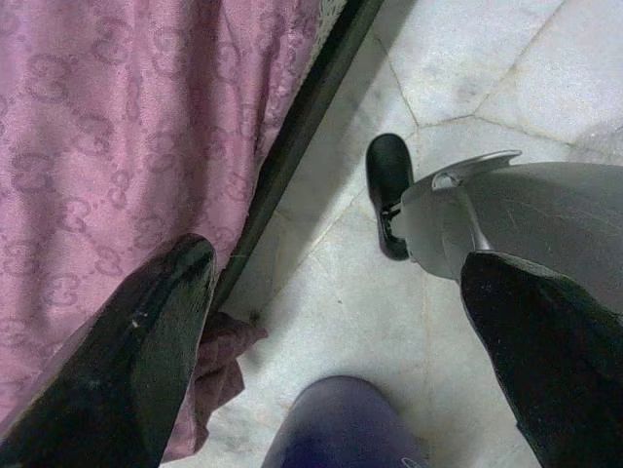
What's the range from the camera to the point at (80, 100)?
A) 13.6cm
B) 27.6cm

A

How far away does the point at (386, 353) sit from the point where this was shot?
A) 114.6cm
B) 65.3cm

B

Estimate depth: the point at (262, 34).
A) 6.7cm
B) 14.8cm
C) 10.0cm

B

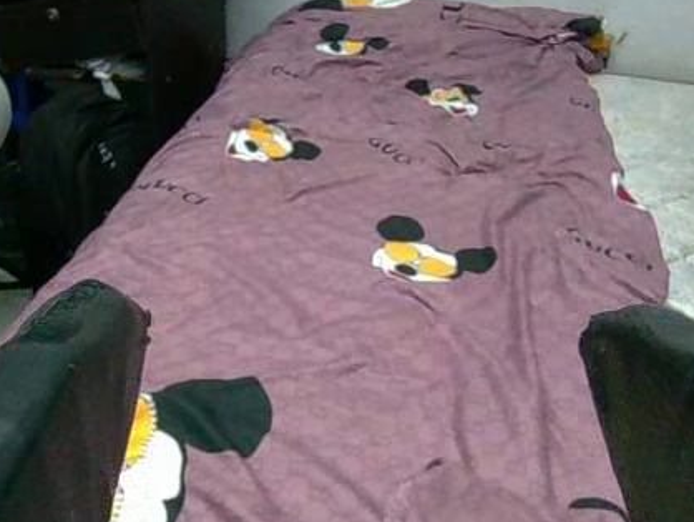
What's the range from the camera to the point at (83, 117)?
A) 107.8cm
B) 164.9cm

A

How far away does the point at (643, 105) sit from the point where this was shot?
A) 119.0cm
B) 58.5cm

A

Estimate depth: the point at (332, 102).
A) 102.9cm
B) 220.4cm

A

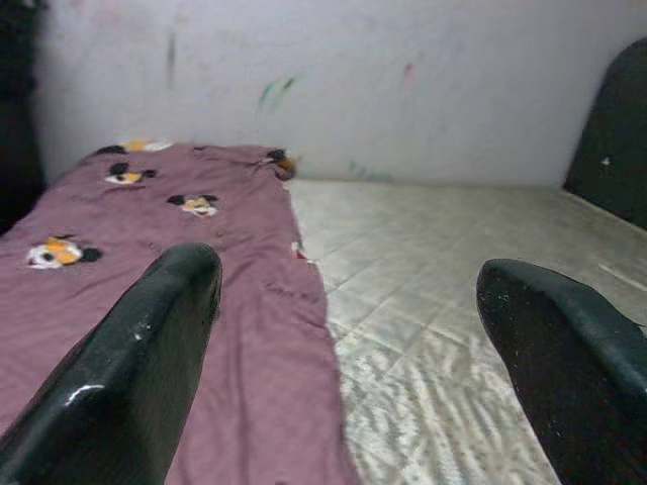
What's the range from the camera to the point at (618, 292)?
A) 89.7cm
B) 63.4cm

A

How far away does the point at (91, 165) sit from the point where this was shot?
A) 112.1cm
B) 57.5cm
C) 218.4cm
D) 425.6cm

A

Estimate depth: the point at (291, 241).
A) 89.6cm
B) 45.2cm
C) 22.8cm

A

